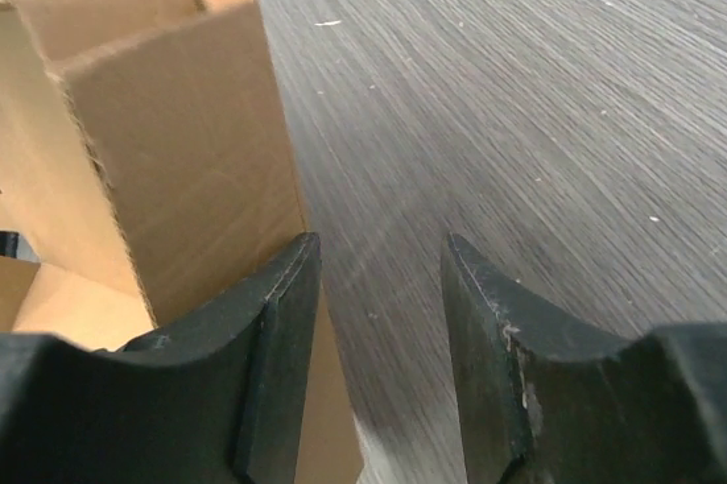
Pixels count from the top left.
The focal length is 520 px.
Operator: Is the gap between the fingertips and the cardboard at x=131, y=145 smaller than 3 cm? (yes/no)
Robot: No
